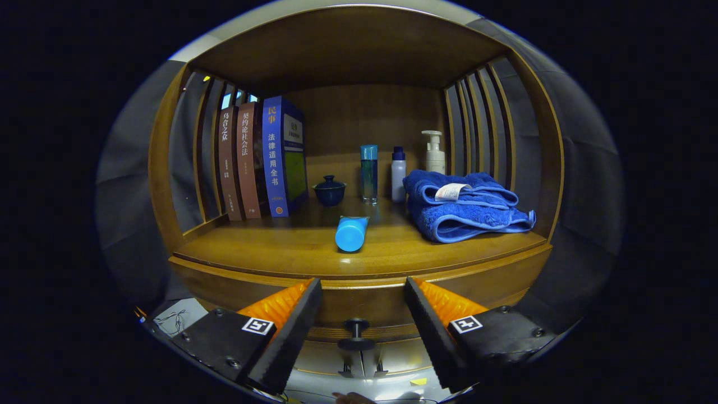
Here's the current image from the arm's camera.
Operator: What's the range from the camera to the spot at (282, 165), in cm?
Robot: 30.9
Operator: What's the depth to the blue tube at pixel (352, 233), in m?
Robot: 0.188
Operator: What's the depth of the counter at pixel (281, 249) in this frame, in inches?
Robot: 7.7
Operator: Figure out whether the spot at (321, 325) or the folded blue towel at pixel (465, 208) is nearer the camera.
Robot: spot at (321, 325)
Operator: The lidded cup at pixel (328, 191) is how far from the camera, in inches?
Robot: 14.4
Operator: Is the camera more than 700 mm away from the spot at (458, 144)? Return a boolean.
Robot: False
